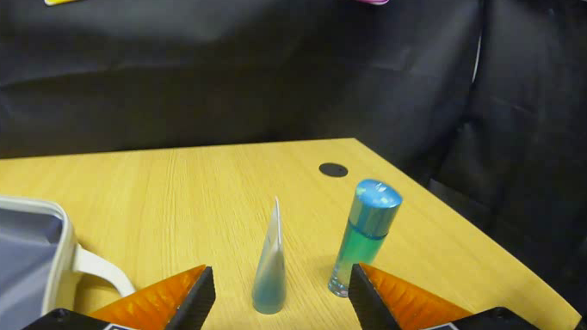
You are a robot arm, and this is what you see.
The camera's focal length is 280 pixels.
1. From the camera's viewpoint, is the wooden table at pixel <187, 187> closer in than point <386, 319>? Answer yes or no.
no
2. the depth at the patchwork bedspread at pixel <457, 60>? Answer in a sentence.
No patchwork bedspread in view, so I can't say.
3. The teal bottle at pixel <365, 235> or point <182, 64>: which one is nearer the camera? Answer in a sentence.
The teal bottle at pixel <365, 235> is the nearer one.
